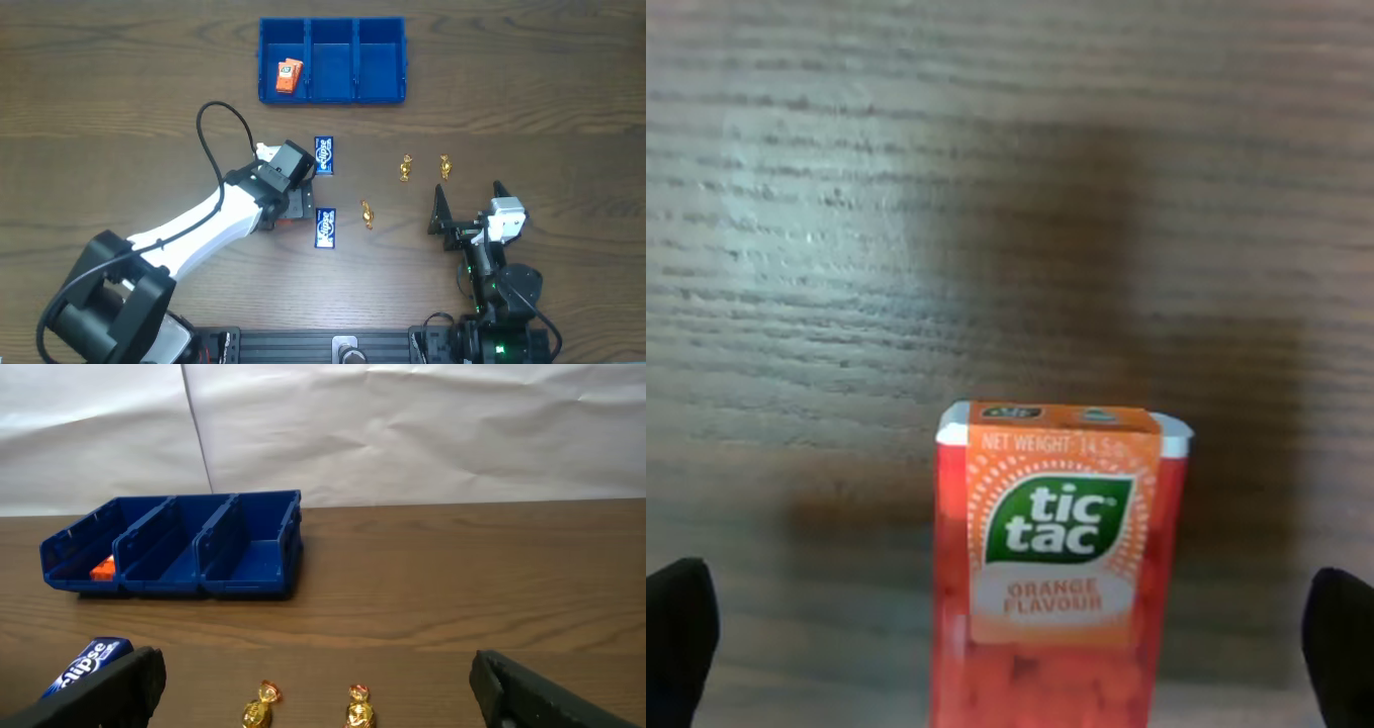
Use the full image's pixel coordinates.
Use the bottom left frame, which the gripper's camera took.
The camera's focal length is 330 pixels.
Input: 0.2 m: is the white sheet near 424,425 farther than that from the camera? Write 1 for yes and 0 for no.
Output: 1
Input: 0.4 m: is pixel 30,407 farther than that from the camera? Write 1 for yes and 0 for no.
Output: 1
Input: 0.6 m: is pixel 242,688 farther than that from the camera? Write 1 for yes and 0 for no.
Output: 0
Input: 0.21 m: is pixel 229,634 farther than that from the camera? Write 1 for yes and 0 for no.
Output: 1
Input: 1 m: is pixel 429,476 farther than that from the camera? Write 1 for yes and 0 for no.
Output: 0
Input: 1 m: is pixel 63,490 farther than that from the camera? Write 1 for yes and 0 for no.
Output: 0
